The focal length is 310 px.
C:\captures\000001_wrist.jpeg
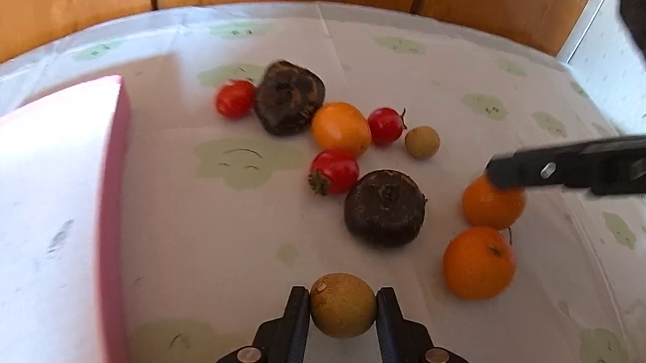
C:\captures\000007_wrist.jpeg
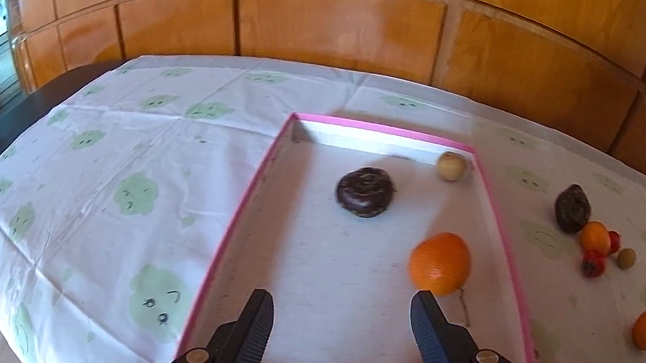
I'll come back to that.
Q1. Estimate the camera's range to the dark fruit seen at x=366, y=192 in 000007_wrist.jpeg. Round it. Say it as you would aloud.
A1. nine inches

